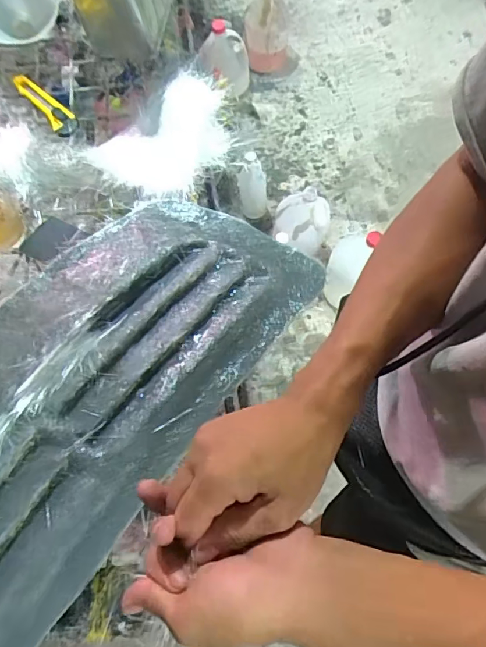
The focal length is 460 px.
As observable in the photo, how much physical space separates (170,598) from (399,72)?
1826 millimetres

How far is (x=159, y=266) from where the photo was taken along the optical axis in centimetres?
56.1

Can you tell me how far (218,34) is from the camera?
1.370 m

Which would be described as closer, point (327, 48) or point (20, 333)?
point (20, 333)

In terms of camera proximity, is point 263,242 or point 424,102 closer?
point 263,242

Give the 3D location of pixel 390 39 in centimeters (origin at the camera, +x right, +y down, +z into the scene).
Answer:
(53.2, -102.5, 166.3)

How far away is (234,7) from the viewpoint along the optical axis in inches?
66.01

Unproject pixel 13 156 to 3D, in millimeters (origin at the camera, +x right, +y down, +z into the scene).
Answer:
(-318, -230, 641)

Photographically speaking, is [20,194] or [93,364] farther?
[20,194]

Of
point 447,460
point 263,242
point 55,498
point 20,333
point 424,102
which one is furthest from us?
point 424,102

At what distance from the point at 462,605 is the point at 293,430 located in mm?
136

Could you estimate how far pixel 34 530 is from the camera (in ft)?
1.480

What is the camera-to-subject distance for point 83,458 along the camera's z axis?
47.2cm

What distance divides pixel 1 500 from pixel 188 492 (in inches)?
10.58

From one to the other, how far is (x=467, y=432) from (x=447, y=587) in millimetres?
104

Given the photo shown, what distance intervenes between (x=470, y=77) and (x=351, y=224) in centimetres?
118.5

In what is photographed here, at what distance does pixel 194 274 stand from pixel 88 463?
0.798 feet

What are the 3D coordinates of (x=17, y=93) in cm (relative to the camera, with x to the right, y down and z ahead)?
(-34.2, -34.8, 70.4)

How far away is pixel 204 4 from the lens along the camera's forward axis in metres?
1.631

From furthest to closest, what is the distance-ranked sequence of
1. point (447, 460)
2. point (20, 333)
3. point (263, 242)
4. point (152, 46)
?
point (152, 46), point (263, 242), point (20, 333), point (447, 460)

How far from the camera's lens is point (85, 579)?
44.1 centimetres

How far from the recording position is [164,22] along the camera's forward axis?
71.2 centimetres

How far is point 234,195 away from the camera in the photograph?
1407mm
